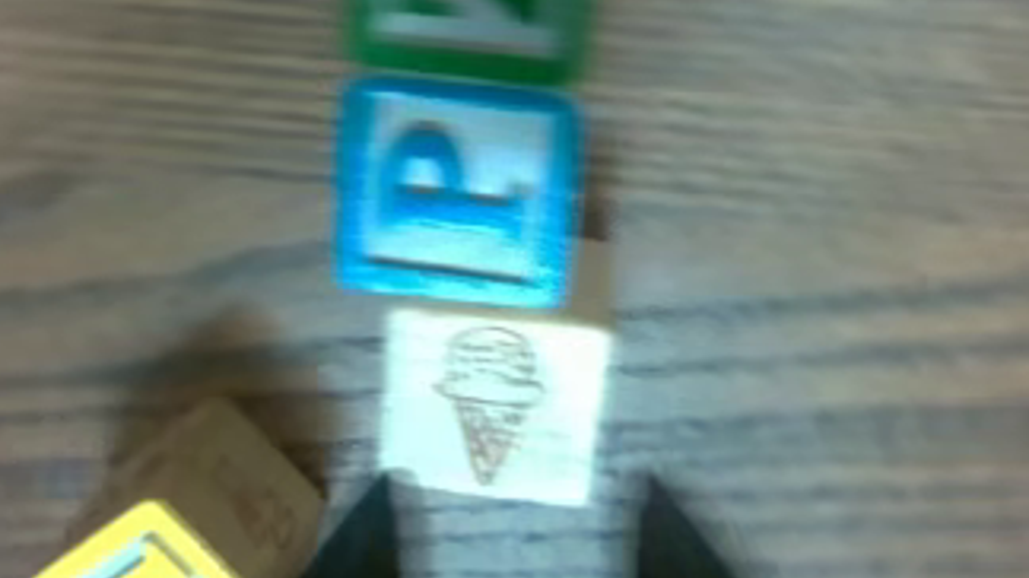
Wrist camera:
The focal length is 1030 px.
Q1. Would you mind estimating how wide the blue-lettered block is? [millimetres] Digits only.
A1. 30

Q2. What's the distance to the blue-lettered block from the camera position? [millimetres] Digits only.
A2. 130

